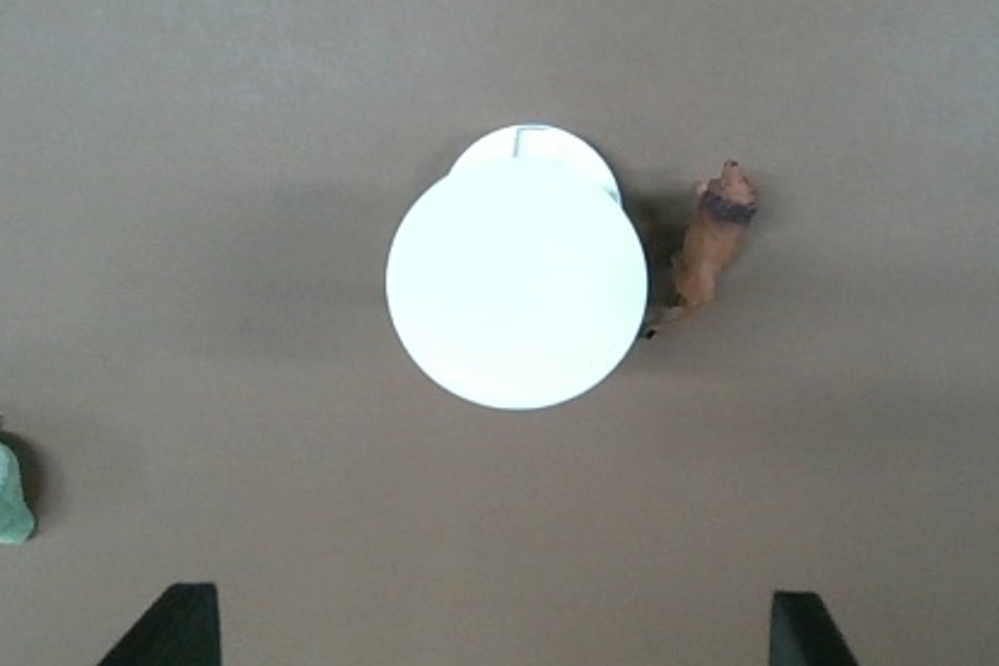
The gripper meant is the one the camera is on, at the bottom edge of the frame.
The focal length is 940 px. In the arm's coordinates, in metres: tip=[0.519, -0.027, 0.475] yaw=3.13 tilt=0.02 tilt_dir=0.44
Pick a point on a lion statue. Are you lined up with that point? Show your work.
Lion statue: at (710, 237)
Where the gripper would land: (544, 377)
Gap right in the image ≈ 0.097 m
Gap up in the image ≈ 0.053 m
Image right, in the arm's axes = (cos(yaw), sin(yaw)) = (cos(3.13), sin(3.13)) = (-1.000, 0.012)
Image up, in the arm's axes = (-sin(yaw), cos(yaw)) = (-0.012, -1.000)
Move = gap right * image right + gap up * image up = 0.097 * (-1.000, 0.012) + 0.053 * (-0.012, -1.000) = (-0.098, -0.052) m
Goal = tip + move = (0.519, -0.027) + (-0.098, -0.052) = (0.421, -0.079) m
Length of the move = sqrt((-0.098)^2 + (-0.052)^2) = 0.111 m
Lined up (within 0.02 m)? 0.111 >= 0.02, so no
